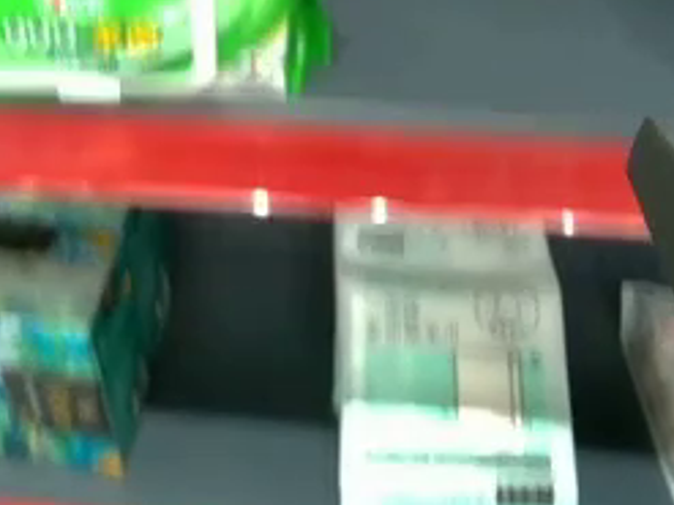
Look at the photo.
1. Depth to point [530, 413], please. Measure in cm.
69.1 cm
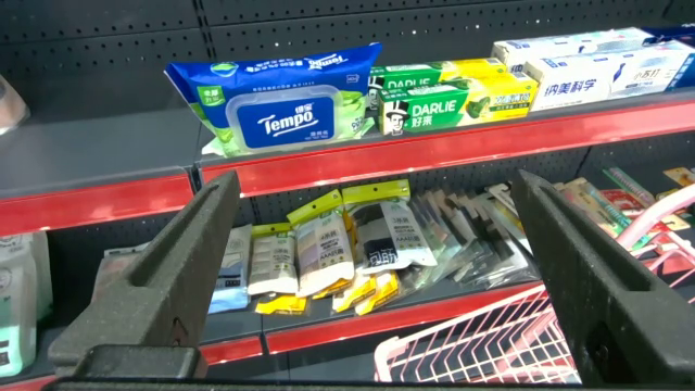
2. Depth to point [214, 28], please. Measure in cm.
57.2 cm
